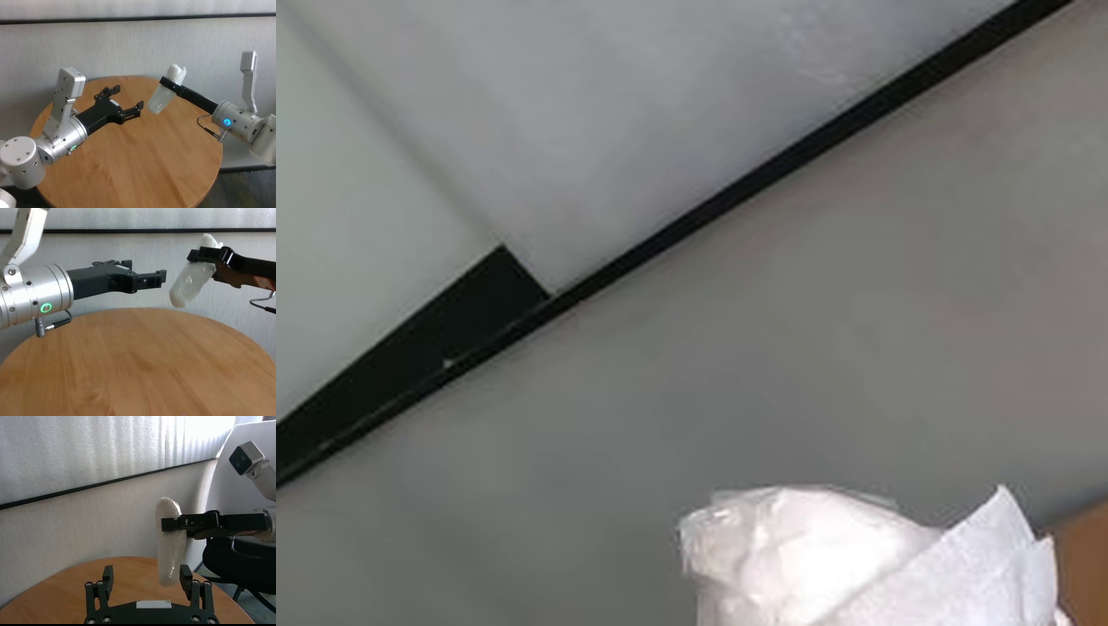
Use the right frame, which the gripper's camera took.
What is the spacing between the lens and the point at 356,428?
105.7 centimetres

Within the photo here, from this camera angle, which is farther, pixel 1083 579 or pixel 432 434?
pixel 432 434

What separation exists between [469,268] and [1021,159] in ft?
1.344

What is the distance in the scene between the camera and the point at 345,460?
3.796 feet

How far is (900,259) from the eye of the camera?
22.81 inches

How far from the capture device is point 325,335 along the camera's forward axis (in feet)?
3.198

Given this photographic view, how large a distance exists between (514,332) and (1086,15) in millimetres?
461

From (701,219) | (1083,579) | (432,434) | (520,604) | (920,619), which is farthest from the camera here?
(520,604)

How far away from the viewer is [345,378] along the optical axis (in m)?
1.010

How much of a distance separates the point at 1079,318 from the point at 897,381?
12.8 cm

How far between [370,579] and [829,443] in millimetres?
856

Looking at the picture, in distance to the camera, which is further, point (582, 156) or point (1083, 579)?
point (582, 156)

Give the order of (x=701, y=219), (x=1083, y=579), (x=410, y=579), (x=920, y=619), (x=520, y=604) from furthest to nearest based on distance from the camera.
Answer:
(x=410, y=579)
(x=520, y=604)
(x=701, y=219)
(x=1083, y=579)
(x=920, y=619)

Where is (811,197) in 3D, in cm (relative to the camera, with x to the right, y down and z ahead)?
(6.3, -5.9, 58.5)

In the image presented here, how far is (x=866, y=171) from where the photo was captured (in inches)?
21.88

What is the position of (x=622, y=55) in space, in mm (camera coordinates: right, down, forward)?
(-33, -125, 568)

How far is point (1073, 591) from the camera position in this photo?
53.5 cm

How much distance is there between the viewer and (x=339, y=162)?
2.573 ft

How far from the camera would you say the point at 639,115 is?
58.6 centimetres

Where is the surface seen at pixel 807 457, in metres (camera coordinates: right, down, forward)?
(0.076, 0.096, 0.730)

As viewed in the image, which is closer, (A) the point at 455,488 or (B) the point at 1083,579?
(B) the point at 1083,579

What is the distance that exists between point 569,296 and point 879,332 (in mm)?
208

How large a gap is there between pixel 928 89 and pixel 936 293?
5.43 inches
